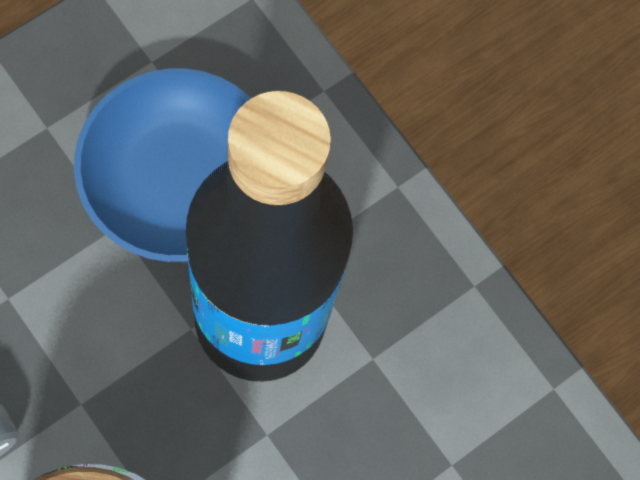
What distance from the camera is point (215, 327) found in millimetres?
540

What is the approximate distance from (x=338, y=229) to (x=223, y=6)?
0.226 metres

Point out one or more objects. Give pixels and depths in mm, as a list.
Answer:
- bottle (268, 241): 449 mm

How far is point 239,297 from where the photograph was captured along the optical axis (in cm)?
47.9

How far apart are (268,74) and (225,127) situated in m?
0.036

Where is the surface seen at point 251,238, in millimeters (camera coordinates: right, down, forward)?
(-22, 0, 450)

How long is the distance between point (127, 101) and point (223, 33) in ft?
0.203

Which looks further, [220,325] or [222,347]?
[222,347]

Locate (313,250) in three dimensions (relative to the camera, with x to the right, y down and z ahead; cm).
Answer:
(-0.2, 0.4, 46.2)

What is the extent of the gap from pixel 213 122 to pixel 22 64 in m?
0.096

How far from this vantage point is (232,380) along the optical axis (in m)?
0.614

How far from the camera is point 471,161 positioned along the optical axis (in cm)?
155.5

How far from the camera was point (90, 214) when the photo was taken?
61.1cm

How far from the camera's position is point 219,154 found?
0.639 m

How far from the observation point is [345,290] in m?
0.629

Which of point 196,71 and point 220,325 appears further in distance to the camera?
point 196,71

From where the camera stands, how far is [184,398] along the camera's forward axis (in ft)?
2.003
